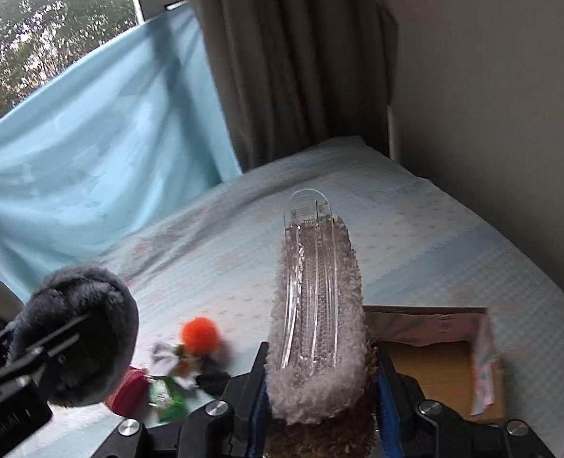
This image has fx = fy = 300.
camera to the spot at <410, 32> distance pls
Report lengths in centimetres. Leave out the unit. 66.5
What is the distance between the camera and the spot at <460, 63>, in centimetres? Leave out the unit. 56.3
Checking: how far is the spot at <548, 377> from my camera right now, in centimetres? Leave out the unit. 28.6
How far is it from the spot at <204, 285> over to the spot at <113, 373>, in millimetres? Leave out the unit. 518
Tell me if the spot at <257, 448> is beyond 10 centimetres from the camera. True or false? False.
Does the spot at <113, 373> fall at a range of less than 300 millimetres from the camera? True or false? True.
